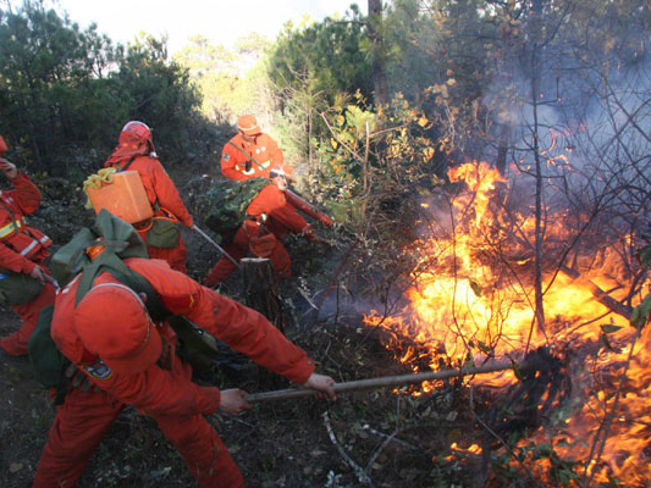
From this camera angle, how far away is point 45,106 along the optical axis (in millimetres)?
8370

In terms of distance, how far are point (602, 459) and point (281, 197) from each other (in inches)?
160

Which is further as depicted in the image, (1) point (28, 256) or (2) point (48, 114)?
(2) point (48, 114)

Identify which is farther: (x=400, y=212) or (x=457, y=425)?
(x=400, y=212)

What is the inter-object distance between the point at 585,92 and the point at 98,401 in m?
5.18

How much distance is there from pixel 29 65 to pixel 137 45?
4.04 meters

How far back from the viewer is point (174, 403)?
2.23m

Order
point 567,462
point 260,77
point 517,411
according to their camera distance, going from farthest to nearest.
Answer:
point 260,77, point 517,411, point 567,462

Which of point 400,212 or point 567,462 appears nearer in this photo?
point 567,462

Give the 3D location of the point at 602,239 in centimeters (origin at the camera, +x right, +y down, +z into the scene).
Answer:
(238, -4, 385)

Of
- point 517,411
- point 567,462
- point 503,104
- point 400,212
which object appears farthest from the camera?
point 503,104

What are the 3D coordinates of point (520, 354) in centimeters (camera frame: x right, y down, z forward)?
(145, 82, 332)

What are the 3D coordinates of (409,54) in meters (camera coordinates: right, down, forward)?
(1.61, -3.63, 8.55)

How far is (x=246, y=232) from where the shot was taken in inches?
218

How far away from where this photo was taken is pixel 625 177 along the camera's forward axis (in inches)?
159

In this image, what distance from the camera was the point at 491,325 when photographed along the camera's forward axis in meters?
3.66

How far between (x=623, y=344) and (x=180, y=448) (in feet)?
9.26

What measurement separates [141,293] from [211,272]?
3.46 metres

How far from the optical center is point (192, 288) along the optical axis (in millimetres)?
2177

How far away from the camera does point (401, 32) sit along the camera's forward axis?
8.31 m

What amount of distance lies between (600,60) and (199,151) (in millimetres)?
10701

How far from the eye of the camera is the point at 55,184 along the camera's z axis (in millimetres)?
8496

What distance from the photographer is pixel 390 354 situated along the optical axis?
12.7 ft
